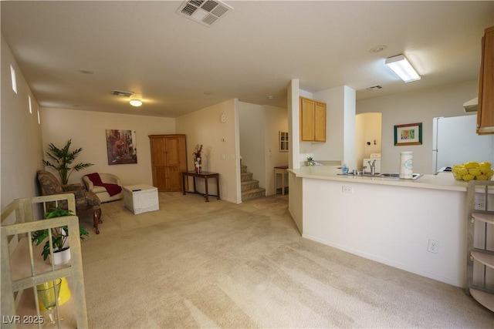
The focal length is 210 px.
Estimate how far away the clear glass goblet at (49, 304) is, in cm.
114.5
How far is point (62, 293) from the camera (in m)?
1.29
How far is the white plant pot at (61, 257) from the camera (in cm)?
126.5
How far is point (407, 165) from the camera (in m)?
2.29
